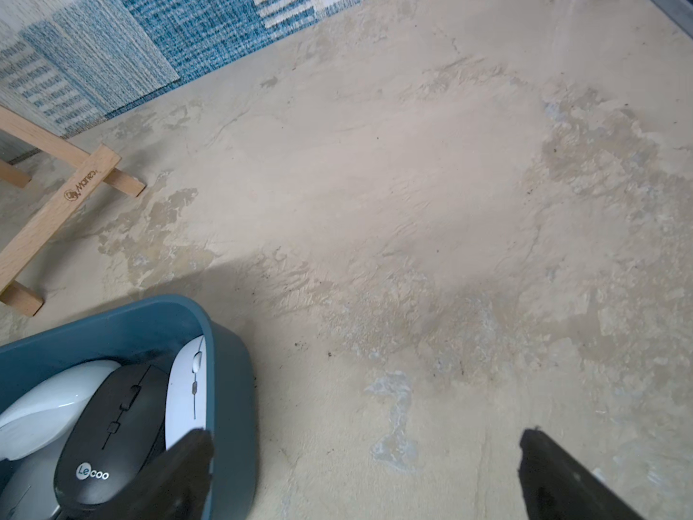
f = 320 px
what sideways move puts the gripper in line with the white mouse near 42,414?
Best guess: 238 mm to the left.
what sideways move puts the gripper in line with the storage box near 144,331?
Best guess: 176 mm to the left.
what sideways move puts the gripper in line with the black mouse near 115,440?
Best guess: 178 mm to the left.
